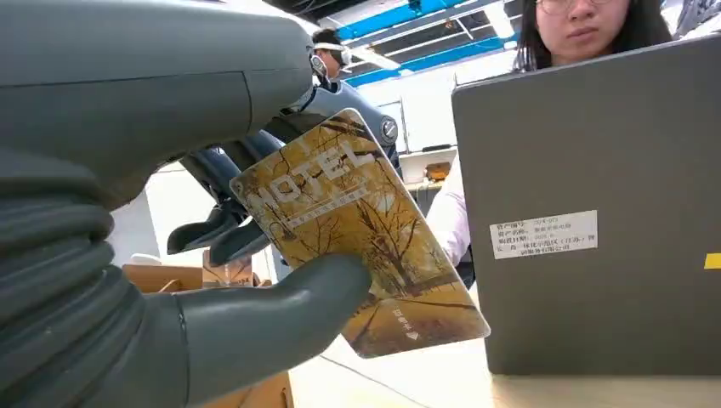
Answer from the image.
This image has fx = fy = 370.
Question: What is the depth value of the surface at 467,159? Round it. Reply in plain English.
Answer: The range from the camera to the surface at 467,159 is 8 inches.

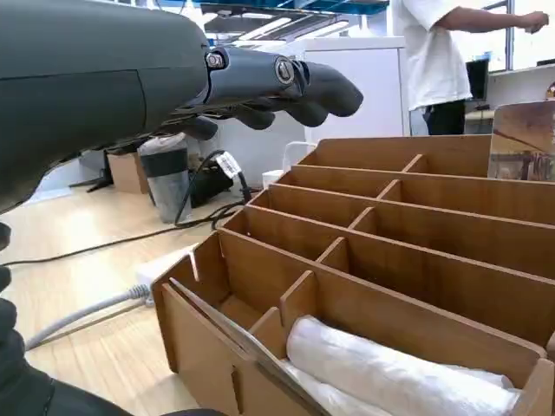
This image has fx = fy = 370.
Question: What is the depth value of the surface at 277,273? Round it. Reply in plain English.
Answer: The range from the camera to the surface at 277,273 is 8 inches.

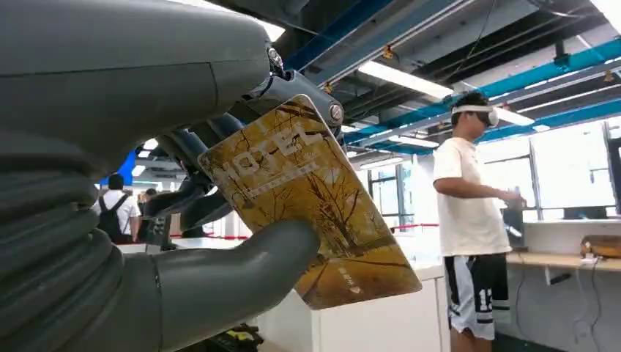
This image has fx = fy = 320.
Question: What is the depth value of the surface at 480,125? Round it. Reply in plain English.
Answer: The range from the camera to the surface at 480,125 is 64 inches.

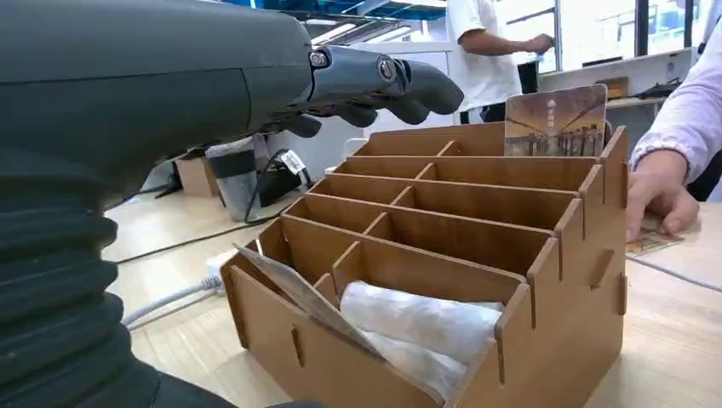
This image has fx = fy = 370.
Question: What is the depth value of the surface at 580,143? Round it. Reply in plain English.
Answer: The range from the camera to the surface at 580,143 is 7 inches.

